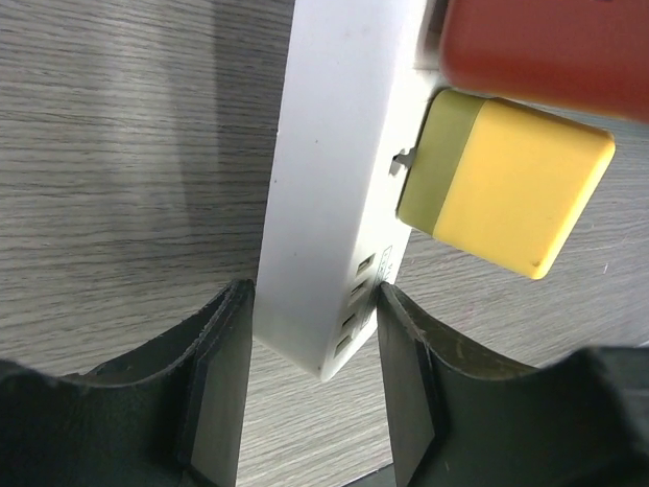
Euclidean the white power strip at (x=322, y=189)–the spot at (x=555, y=32): 6 centimeters
3D dist the counter at (x=114, y=147) to the yellow plug at (x=505, y=184): 11 centimeters
est. distance the spot at (x=378, y=396) to the spot at (x=560, y=51): 19 centimeters
the yellow plug at (x=505, y=184) or the spot at (x=555, y=32) nearer camera: The spot at (x=555, y=32)
farther one between the counter at (x=114, y=147) and the spot at (x=560, y=51): The counter at (x=114, y=147)
camera depth of the white power strip at (x=322, y=189): 11 centimeters
depth of the spot at (x=445, y=375): 7 centimeters
